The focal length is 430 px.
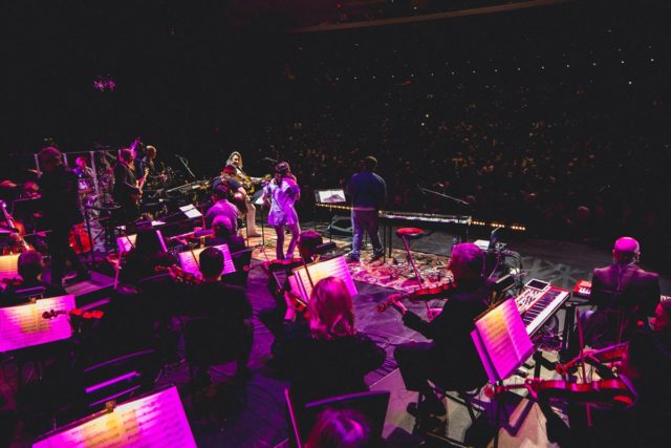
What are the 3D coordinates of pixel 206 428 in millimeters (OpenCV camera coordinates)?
(-1058, 1671, 3494)

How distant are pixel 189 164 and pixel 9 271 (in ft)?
36.6

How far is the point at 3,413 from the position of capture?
3744 millimetres

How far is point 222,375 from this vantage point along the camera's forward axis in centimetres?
430

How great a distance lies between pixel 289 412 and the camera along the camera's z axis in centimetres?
218

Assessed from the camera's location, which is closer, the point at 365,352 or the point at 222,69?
the point at 365,352

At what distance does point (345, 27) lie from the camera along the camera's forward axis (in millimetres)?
11305

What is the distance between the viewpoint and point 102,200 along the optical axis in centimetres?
1233

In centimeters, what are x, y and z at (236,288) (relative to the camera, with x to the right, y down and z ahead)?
(-87, 56, 376)

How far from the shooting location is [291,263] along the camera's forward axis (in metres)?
4.48

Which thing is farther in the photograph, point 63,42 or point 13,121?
point 13,121

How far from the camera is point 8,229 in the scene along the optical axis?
6.53 m

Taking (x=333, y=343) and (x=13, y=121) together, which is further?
(x=13, y=121)

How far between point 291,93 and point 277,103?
645 mm

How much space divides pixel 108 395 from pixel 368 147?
10.0m

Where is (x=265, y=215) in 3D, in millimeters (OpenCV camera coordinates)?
(-2105, -253, 12906)

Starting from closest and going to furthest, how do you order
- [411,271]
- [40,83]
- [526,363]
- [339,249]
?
[526,363]
[411,271]
[339,249]
[40,83]

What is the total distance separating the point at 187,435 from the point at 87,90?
48.8 ft

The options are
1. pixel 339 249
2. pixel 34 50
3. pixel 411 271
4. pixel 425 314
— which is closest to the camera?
pixel 425 314

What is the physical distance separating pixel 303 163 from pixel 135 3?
19.2 ft

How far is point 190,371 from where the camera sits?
394 centimetres

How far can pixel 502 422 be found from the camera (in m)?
3.51

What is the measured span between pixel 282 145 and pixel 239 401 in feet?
34.1
